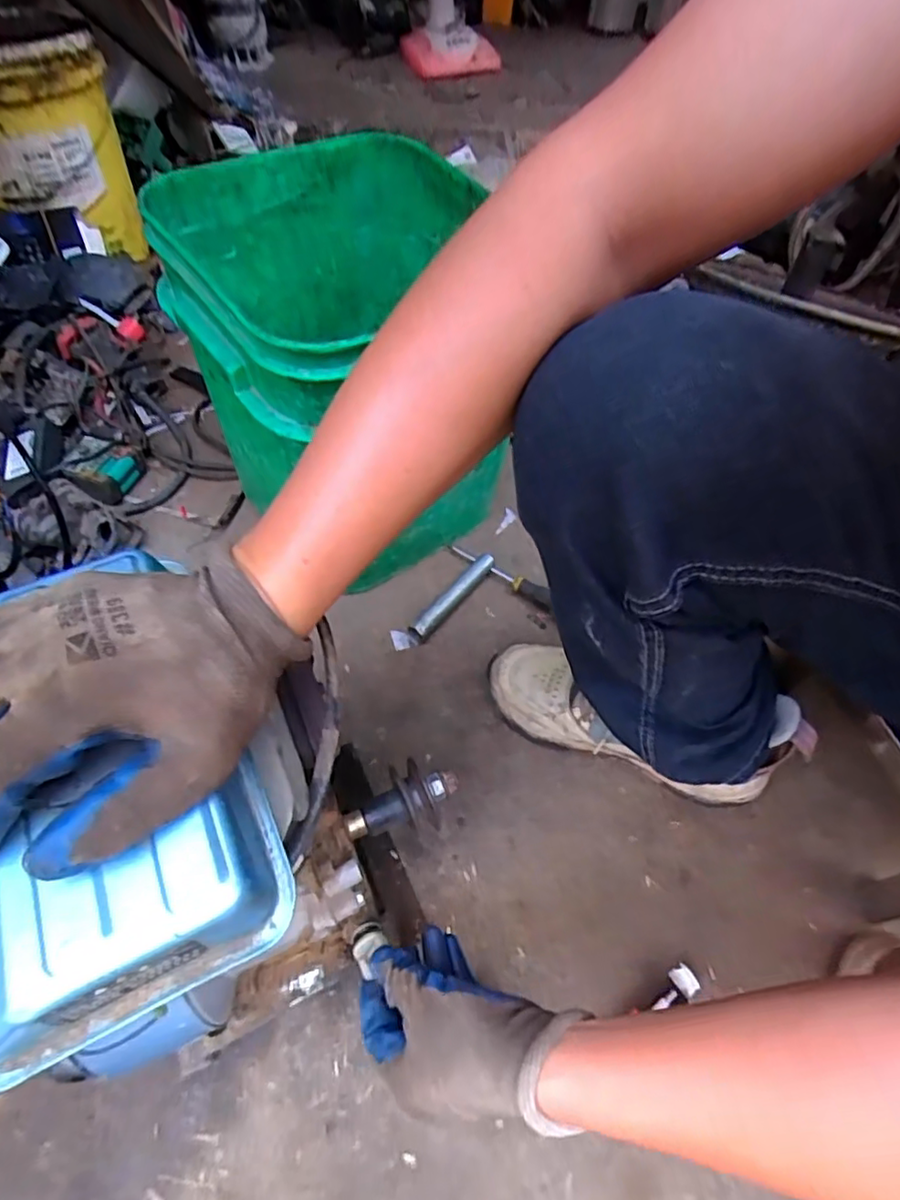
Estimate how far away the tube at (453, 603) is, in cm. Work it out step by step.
Endpoints: (492, 556), (415, 637)
Real span ≈ 13.2 cm
Span in the image = √((492 − 415)² + (637 − 556)²) = 112 px
Focal length ≈ 610 px
Depth = focal length × real span ÷ span in the image = 610 × 13.2 ÷ 112 = 71.9 cm
